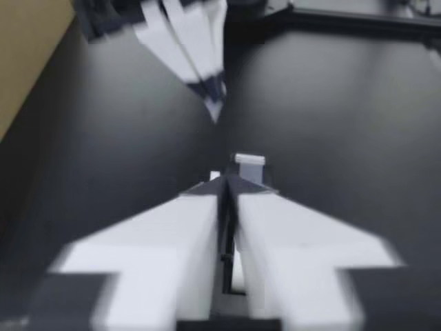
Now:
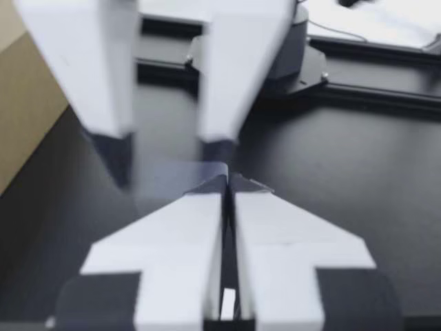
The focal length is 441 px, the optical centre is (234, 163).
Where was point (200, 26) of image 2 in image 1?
out of view
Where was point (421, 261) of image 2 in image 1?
[370, 146]
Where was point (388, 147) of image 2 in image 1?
[347, 60]
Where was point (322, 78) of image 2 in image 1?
[288, 3]
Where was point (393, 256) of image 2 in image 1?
[348, 143]
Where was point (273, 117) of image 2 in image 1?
[247, 40]
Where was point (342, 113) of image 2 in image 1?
[308, 34]
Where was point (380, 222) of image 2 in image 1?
[338, 119]
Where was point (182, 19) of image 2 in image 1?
out of view
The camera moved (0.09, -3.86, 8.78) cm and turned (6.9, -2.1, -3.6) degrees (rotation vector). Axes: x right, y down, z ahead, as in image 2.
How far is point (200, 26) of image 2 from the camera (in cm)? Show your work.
In image 1: out of view, so can't triangulate
Estimated depth ≈ 72.8 cm
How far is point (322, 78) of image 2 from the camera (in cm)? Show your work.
In image 1: (288, 3)
Lens distortion: small
Corrected for the turn = (288, 3) rotated by (-6.9, 2.1, 3.6) degrees = (310, 64)
Disparity in y = 64 - 78 = -14 px
Pixels from centre = 64 - 163 = -99 px
Depth = (focal length × move down - pixels from centre × move ahead) / disparity = (441 × (-3.86) - (-99) × 8.78) / (-14) = (-1702.26 - (-869.22)) / (-14) = -833.04 / (-14) = 59.5 cm
